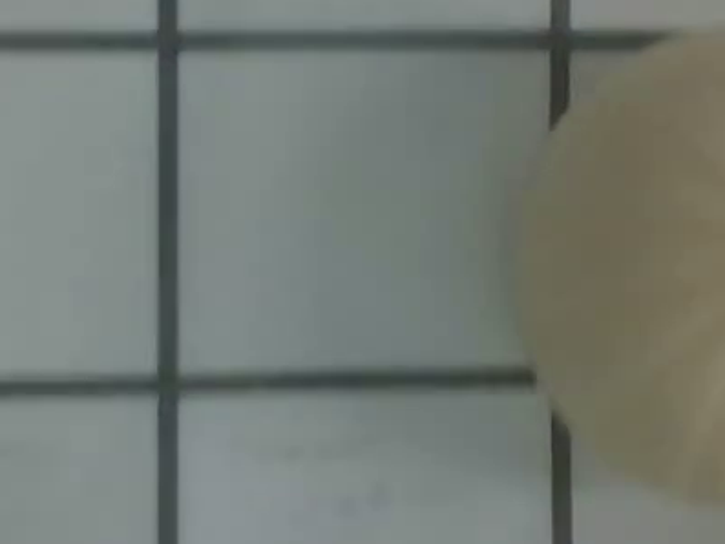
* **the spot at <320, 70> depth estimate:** 21 centimeters
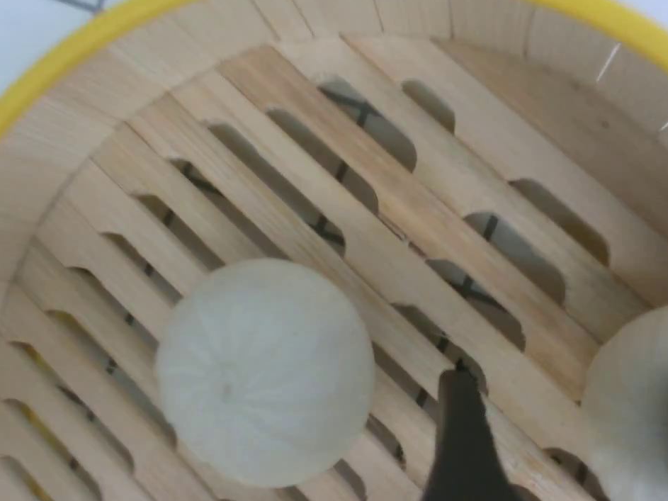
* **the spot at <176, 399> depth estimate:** 14 centimeters
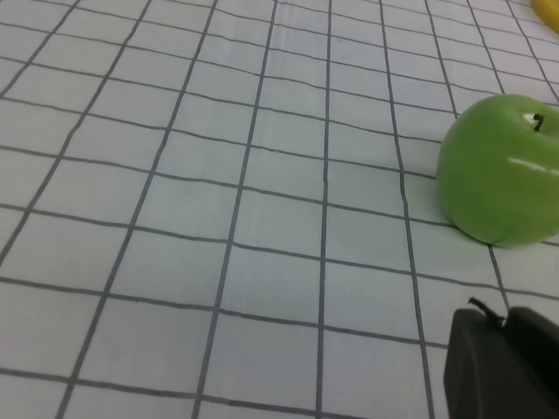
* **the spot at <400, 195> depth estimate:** 31 centimeters
